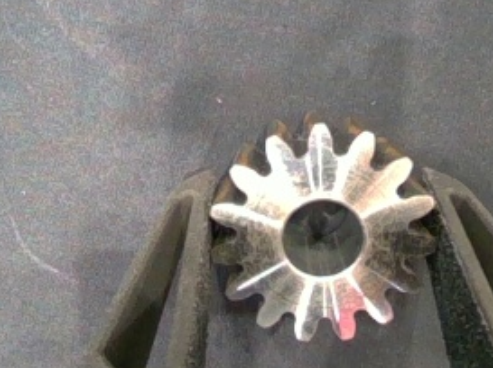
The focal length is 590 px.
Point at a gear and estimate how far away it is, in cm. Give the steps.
Location: (322, 246)
Edges: (323, 123), (323, 320)
Apparent size = 320 - 123 = 197 px
True size ≈ 3.7 cm
Distance = focal length · true size / apparent size = 590 · 3.7 / 197 = 11.1 cm
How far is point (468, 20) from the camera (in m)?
0.12
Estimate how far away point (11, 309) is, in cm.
14.1
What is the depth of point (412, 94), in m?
0.12
